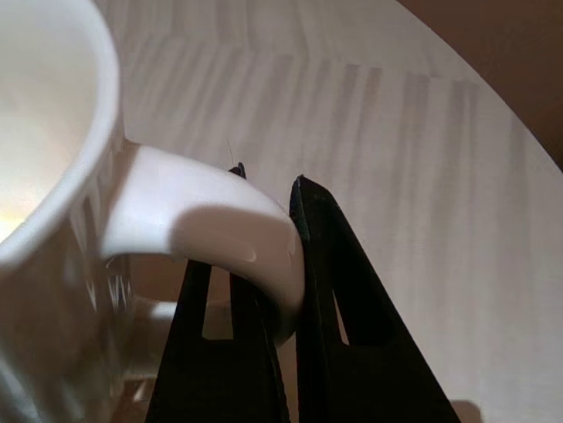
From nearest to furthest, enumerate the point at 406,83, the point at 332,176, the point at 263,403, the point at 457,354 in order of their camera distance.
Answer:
the point at 263,403 → the point at 457,354 → the point at 332,176 → the point at 406,83

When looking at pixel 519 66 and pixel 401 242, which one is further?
pixel 519 66

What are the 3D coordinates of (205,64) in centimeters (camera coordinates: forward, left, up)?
(19.9, 3.2, 6.0)

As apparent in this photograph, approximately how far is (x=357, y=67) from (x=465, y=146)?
55 mm

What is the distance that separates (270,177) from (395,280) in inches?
2.17

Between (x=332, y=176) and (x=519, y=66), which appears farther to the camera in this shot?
(x=519, y=66)

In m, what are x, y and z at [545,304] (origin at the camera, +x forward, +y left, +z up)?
(0.170, -0.086, -0.030)

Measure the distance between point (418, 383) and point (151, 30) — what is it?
18.2cm

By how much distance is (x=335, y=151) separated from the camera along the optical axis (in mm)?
188

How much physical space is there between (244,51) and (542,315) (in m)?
0.148

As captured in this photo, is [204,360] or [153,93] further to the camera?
[153,93]

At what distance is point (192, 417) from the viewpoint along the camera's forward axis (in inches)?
2.62

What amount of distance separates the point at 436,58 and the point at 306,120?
0.072 metres

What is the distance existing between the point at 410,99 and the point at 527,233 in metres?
0.068

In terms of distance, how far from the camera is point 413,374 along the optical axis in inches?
2.83

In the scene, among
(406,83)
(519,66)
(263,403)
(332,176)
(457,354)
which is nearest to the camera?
(263,403)

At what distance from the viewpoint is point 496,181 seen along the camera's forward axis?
19.3cm

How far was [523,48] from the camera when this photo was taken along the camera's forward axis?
0.393 metres

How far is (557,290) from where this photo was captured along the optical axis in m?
0.174

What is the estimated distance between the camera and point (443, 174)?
0.627 feet

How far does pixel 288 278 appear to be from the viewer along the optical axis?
0.274 ft

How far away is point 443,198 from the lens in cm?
18.5

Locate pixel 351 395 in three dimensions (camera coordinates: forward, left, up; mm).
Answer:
(69, -9, -25)
